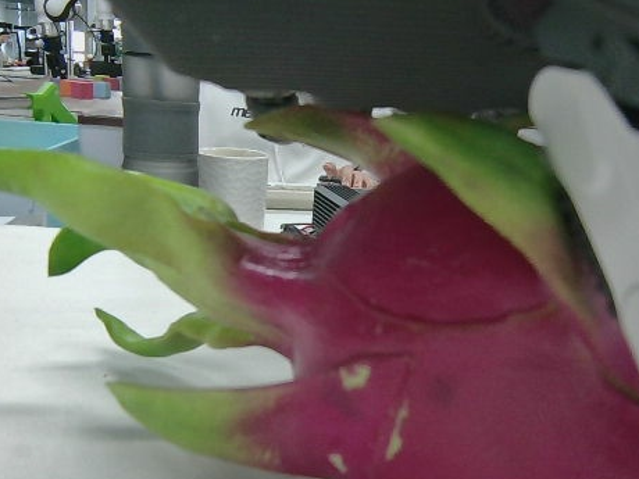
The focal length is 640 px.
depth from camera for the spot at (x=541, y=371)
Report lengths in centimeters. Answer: 9.9
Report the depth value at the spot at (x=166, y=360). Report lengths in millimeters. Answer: 250
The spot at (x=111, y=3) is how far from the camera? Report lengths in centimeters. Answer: 8.5
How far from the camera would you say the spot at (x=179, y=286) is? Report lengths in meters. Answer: 0.141
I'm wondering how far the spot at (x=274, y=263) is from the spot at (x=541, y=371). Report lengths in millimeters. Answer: 55
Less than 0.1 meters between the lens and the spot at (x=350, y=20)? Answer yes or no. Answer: yes
